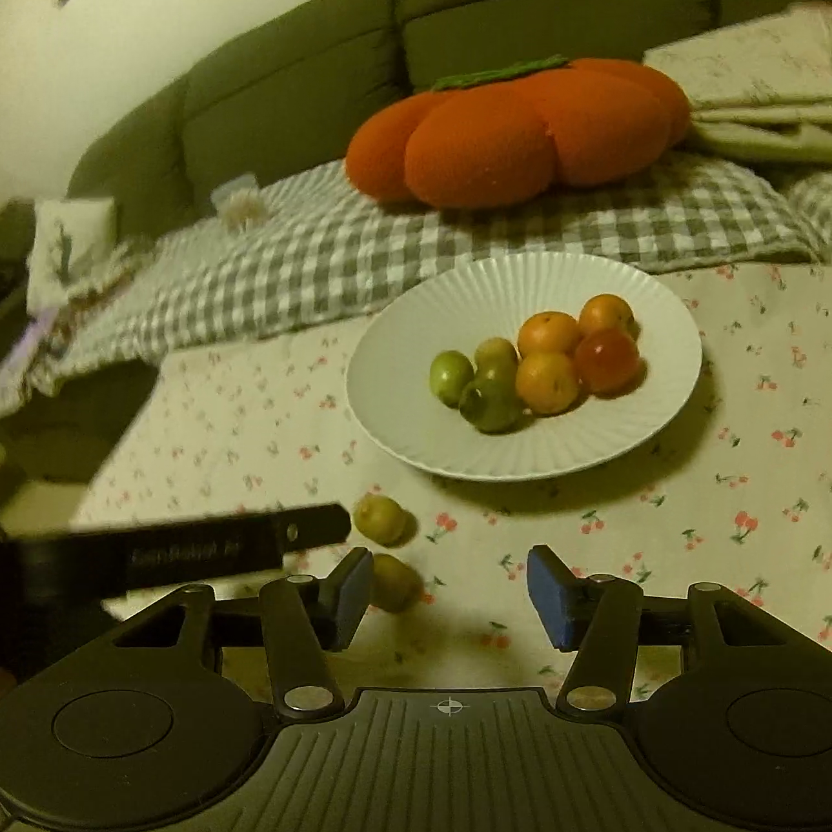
**Question:** Compared with 6 cm, is the orange @ (545, 381) wider? True or false?
**Answer:** False

**Question:** Moving the white fluted paper plate @ (481, 299) toward the red tomato @ (606, 357): is that a move to the left or to the right in this view?
**Answer:** Right

**Question:** Please state how far the orange @ (545, 381) has to travel left/right, up/down and forward/back, in directions relative to the camera, to get to the red tomato @ (606, 357).
**Answer:** Right 2.9 cm, then up 1.1 cm, then back 1.5 cm

